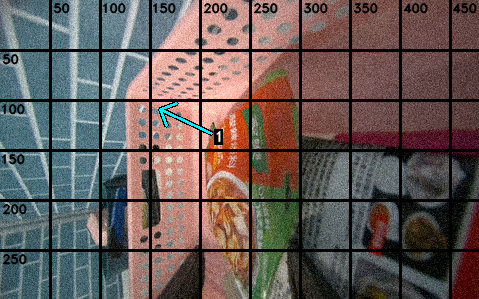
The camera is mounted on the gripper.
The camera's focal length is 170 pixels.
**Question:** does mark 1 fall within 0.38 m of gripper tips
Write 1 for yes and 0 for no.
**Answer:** 1

